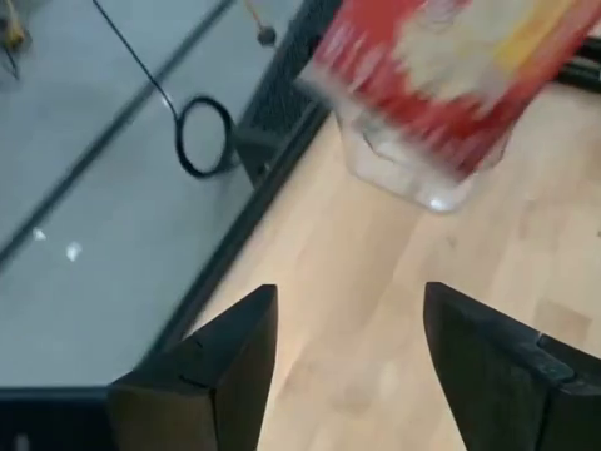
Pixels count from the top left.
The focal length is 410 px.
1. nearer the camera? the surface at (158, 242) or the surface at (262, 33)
surface at (158, 242)
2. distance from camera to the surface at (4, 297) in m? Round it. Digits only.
1.4
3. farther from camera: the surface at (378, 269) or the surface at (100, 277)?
surface at (100, 277)
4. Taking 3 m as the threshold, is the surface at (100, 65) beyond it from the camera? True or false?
False.
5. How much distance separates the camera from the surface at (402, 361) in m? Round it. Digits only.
0.4
